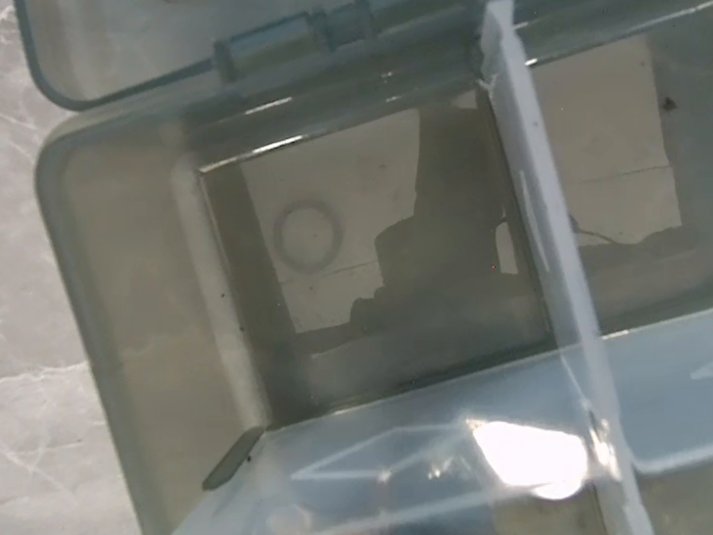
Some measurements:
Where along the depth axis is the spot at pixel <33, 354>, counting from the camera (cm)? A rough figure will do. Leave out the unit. 17
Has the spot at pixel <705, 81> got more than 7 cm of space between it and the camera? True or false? True.
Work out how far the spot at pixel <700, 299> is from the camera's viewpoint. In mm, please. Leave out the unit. 138
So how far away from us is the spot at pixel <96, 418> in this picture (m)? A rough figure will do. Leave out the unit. 0.17
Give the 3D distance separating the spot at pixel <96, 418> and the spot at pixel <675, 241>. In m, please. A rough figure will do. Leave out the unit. 0.14
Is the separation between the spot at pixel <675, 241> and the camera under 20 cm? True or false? True.
